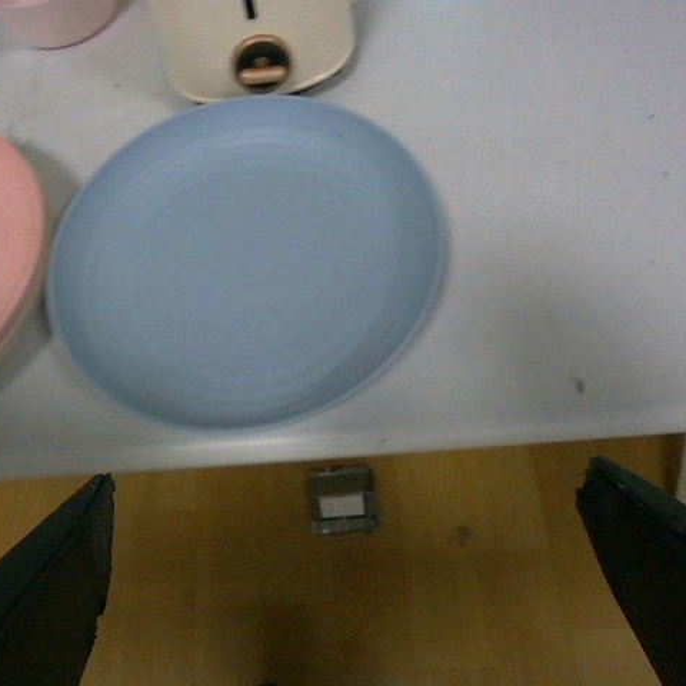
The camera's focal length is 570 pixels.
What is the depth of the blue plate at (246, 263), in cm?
32.9
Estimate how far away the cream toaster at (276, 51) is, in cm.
37.8
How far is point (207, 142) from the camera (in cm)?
37.3
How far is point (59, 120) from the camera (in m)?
0.425
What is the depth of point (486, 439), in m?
0.283
